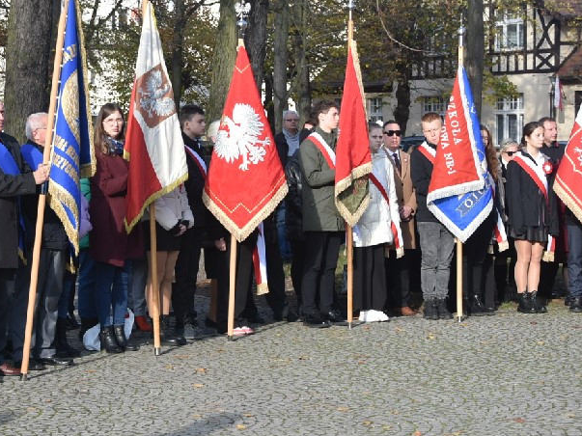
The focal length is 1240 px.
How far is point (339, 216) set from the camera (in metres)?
11.8

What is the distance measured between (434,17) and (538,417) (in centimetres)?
3660

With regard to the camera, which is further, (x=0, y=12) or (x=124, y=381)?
(x=0, y=12)

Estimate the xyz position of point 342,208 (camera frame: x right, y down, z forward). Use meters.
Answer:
(0.48, -0.09, 11.63)

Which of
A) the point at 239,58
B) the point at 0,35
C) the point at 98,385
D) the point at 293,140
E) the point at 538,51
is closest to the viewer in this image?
the point at 98,385

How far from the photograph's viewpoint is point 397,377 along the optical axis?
30.4 feet

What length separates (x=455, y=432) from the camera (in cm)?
752

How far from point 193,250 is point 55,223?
2088 mm

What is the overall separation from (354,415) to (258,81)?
758 centimetres

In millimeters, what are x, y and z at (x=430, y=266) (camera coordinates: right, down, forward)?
(1385, 482, 12434)

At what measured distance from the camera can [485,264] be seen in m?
13.1

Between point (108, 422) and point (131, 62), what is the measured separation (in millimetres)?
33742

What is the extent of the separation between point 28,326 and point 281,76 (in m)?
18.7

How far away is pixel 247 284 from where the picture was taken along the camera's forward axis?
462 inches

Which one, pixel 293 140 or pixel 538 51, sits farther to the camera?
pixel 538 51

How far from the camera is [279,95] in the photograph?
89.1 ft

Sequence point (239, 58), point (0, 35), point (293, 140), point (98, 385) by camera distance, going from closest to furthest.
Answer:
1. point (98, 385)
2. point (239, 58)
3. point (293, 140)
4. point (0, 35)

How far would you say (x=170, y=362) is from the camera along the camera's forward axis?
1004 cm

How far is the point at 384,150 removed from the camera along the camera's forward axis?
12.6 meters

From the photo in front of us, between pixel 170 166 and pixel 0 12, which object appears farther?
pixel 0 12

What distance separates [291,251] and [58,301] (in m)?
4.60

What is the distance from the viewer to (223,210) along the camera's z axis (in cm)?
1130

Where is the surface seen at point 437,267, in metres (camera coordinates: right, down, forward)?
(1.45, 0.49, 12.42)
